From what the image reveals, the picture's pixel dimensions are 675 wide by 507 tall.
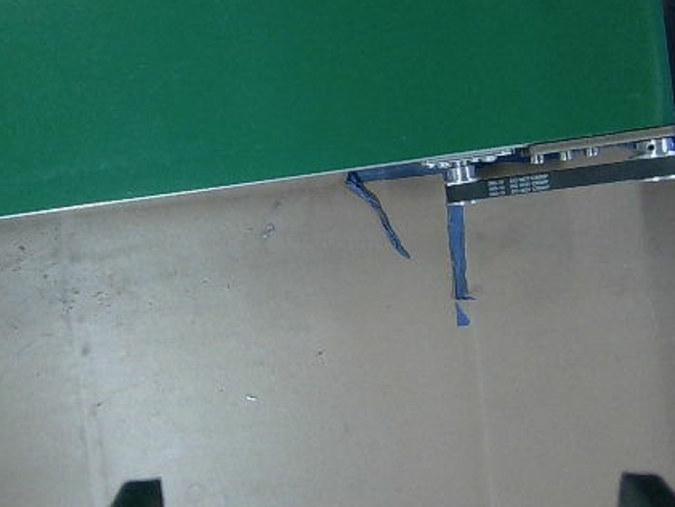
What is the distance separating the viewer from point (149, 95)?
15.68 inches

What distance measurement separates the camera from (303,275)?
47.4cm

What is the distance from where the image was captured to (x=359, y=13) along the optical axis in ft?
1.278

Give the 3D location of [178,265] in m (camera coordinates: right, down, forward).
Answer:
(-0.101, 0.008, 0.477)

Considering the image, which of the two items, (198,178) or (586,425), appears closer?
(198,178)

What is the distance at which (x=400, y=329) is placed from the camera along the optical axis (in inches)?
18.65

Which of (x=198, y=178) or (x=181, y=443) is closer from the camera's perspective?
(x=198, y=178)

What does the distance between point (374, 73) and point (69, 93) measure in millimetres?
165

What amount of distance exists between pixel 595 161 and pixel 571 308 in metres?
0.112

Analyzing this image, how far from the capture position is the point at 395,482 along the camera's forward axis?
482 millimetres

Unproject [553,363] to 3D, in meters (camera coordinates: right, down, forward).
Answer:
(0.136, 0.069, 0.471)

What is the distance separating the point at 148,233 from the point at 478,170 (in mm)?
212

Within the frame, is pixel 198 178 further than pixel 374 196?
No

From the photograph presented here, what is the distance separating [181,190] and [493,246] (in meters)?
0.195

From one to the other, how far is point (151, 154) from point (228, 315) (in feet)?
0.409

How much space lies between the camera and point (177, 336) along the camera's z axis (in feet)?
1.577

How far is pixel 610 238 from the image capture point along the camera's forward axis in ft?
1.519

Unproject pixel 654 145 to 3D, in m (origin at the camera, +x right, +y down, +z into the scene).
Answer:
(0.165, -0.056, 0.387)

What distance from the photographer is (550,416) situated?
1.555ft

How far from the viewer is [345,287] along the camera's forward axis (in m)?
0.473

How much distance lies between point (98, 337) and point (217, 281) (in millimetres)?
86
